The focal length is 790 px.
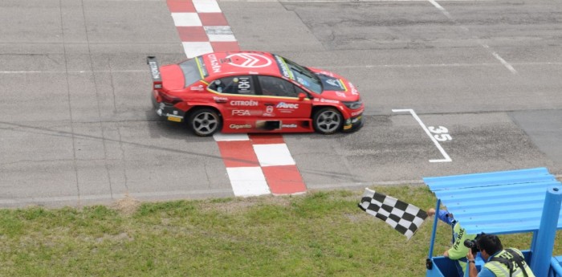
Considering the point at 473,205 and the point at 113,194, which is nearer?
the point at 473,205

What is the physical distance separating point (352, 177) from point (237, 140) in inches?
97.7

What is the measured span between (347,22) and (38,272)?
529 inches

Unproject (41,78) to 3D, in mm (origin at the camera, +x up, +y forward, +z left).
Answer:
(1324, 17266, 5270)

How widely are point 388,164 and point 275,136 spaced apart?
2354mm

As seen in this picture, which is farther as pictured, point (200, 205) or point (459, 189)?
point (200, 205)

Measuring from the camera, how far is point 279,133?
15.9 meters

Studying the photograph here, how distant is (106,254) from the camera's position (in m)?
11.4

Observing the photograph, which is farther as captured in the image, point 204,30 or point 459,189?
point 204,30

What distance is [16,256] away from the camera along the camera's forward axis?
11.2 metres

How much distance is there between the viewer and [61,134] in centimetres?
1515

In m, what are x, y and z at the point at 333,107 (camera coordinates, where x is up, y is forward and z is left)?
(0.63, 15.70, -1.05)

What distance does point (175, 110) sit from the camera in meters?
15.2

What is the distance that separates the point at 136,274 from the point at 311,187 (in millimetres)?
4103

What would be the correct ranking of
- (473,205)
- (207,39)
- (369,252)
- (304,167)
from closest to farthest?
(473,205)
(369,252)
(304,167)
(207,39)

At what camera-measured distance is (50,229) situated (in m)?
12.0

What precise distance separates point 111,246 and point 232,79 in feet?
15.7

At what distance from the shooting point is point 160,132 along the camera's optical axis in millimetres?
15539

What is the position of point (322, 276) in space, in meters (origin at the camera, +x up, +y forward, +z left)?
(-1.97, 11.22, -0.59)

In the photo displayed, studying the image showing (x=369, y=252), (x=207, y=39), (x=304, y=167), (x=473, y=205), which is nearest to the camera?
(x=473, y=205)

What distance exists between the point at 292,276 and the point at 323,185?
3.29 metres

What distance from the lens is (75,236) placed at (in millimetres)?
11875

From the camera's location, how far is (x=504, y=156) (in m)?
15.6
